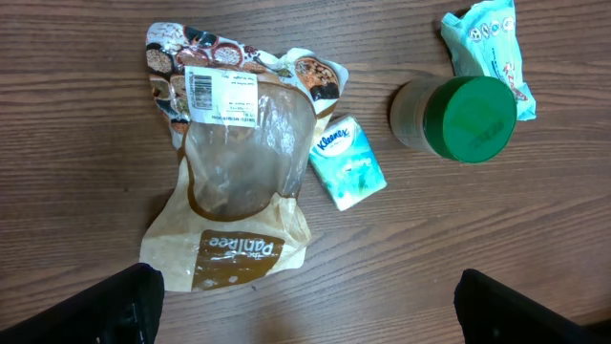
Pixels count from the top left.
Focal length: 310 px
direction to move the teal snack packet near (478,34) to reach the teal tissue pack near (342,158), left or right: left
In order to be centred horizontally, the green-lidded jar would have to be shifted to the left.
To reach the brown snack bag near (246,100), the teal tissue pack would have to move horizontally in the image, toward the left.
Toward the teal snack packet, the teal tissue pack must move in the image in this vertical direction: up.
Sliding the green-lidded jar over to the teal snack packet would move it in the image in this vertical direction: up.
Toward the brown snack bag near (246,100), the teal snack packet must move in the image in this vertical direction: down.
